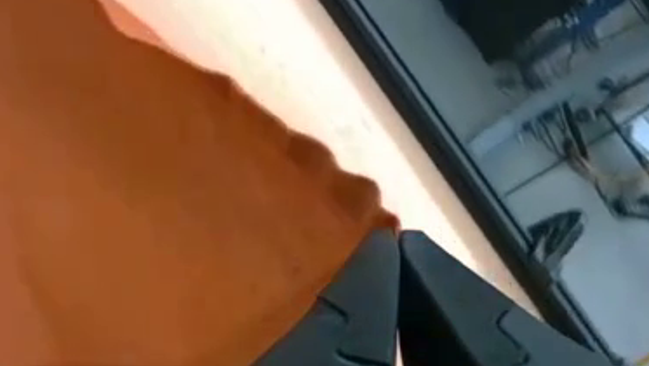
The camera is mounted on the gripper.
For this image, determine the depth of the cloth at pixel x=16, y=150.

0.221 m

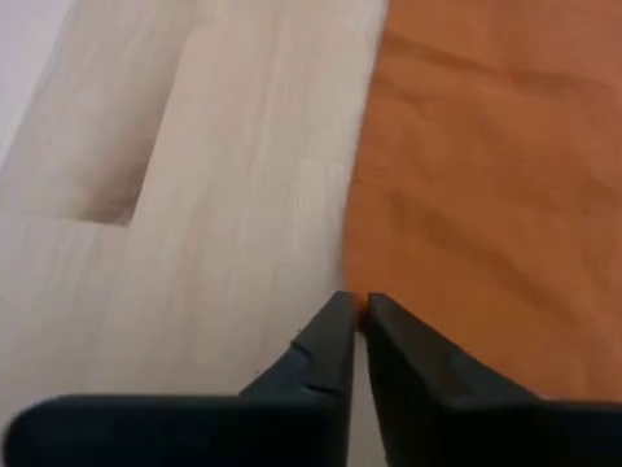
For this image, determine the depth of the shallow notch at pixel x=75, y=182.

0.138 m

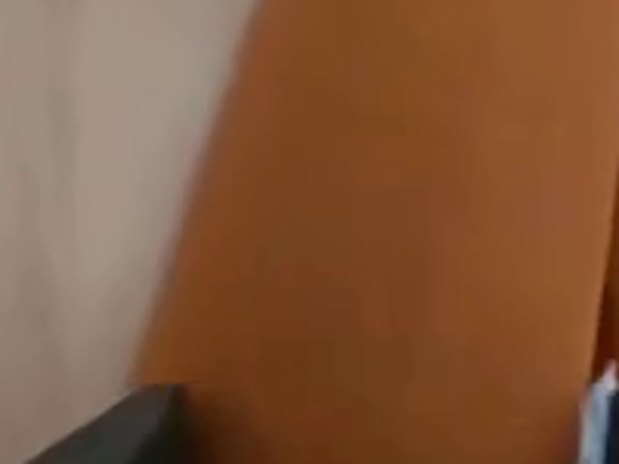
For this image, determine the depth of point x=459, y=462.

0.119 m

